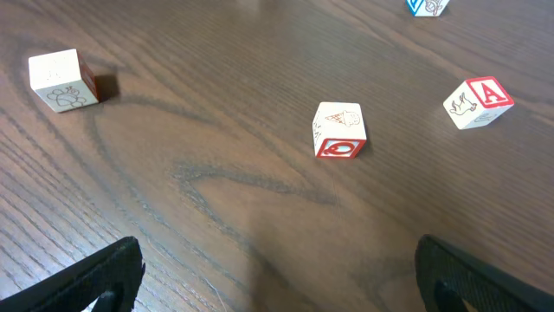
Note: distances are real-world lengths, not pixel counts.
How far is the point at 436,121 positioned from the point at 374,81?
0.064m

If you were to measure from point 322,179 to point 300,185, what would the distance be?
0.017 metres

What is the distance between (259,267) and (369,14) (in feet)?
0.909

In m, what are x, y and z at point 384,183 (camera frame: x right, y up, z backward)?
(0.081, -0.021, -0.207)

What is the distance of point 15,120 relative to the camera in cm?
20.4

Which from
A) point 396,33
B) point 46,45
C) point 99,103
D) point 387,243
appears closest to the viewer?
point 387,243

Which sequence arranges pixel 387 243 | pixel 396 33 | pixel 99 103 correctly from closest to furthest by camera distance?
1. pixel 387 243
2. pixel 99 103
3. pixel 396 33

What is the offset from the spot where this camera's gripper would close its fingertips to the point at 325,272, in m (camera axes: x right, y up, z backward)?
(0.032, -0.038, -0.080)

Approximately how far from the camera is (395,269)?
17.9 centimetres

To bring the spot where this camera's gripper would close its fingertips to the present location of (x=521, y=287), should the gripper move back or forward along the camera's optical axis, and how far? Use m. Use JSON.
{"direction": "back", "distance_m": 0.033}

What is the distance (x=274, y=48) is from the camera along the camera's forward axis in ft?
0.861

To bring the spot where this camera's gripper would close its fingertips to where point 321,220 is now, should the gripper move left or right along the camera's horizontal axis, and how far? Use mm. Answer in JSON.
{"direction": "right", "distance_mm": 32}

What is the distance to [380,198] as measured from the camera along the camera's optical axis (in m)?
0.201

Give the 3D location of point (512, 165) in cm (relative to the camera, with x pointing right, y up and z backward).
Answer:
(19.3, -0.8, -22.5)

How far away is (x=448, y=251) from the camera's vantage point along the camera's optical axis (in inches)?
3.02

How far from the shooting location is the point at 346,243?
18.4 cm

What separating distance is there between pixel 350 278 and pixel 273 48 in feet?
0.667

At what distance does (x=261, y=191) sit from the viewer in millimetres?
196

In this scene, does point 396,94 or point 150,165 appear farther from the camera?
point 396,94

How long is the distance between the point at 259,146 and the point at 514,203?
197mm

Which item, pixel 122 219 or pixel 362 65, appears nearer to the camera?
pixel 122 219

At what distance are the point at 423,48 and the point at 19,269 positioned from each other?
0.365m

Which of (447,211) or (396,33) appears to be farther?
(396,33)

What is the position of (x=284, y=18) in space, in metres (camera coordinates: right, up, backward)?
(0.010, 0.138, -0.284)

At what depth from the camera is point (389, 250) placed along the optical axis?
0.184m

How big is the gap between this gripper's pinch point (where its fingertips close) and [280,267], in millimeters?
86

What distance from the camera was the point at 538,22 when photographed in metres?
0.321
